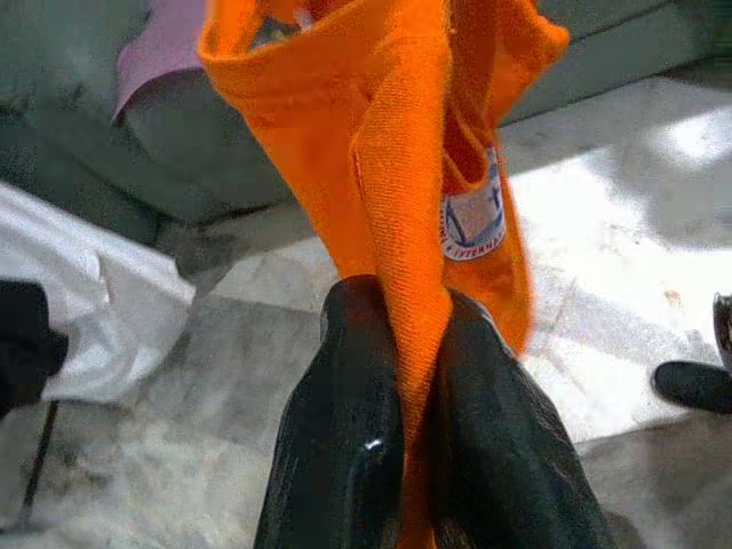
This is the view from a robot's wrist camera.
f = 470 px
Depth reading at the orange fabric at (400, 172) (centimeters)? Round it. Number only. -> 7
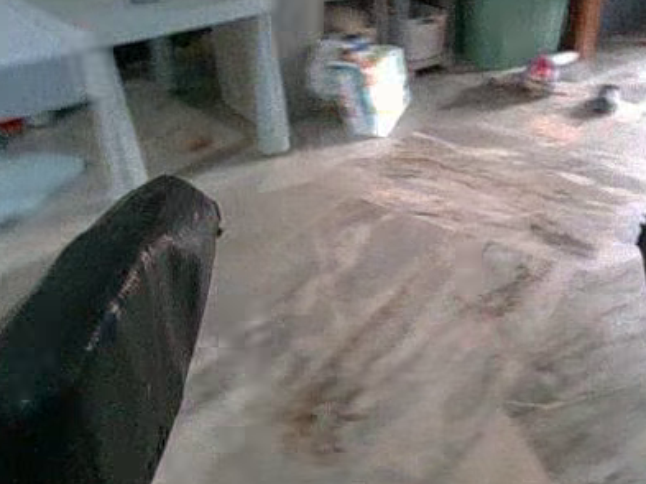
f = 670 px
Depth reading at the point at (81, 361) (centimeters)? Round it. Number only. -> 6
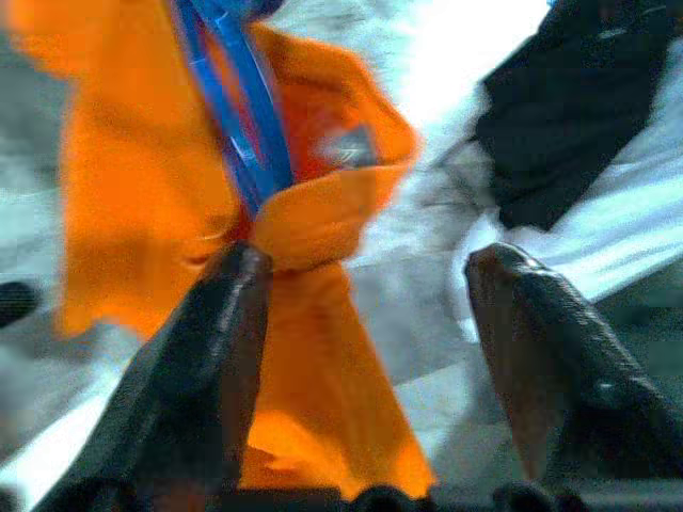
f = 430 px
Depth reading at the point at (463, 384) (centimeters)? Round it. Number only. -> 106
